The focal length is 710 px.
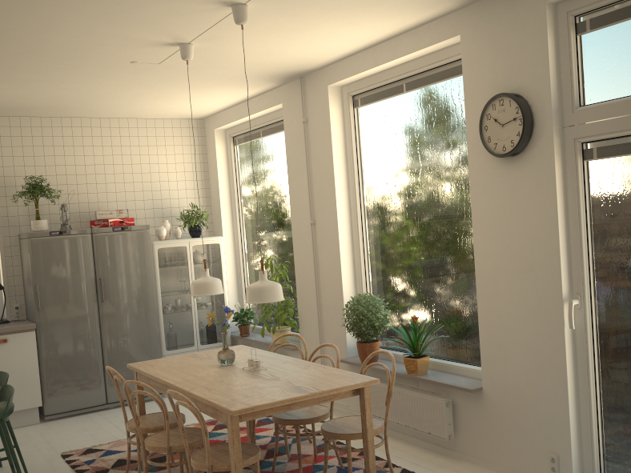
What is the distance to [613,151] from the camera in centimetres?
370

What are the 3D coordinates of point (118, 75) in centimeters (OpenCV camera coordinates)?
(-152, -124, 555)

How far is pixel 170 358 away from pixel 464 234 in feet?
7.35

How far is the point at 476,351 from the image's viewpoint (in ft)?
15.6

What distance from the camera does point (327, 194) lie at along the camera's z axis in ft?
19.3

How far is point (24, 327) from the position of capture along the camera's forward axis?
6394 millimetres

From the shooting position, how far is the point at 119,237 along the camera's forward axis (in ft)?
22.7

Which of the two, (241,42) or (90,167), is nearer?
(241,42)

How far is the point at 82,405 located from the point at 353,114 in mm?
3716

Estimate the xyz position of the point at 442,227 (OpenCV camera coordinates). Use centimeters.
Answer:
(89, -6, 497)

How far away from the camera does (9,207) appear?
691cm

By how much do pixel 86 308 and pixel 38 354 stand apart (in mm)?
588

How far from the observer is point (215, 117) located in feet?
25.3

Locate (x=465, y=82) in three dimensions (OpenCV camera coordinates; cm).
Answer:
(93, -96, 443)

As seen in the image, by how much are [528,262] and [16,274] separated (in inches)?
197

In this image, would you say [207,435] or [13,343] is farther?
[13,343]

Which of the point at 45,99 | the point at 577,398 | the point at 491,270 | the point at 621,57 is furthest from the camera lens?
the point at 45,99

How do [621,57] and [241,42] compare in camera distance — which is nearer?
[621,57]

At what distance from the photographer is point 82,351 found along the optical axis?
6.72m

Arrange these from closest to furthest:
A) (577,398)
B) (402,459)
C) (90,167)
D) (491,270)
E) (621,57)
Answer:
1. (621,57)
2. (577,398)
3. (491,270)
4. (402,459)
5. (90,167)

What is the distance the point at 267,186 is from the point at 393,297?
2214 mm

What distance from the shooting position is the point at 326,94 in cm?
580

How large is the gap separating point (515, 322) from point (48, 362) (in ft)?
14.4
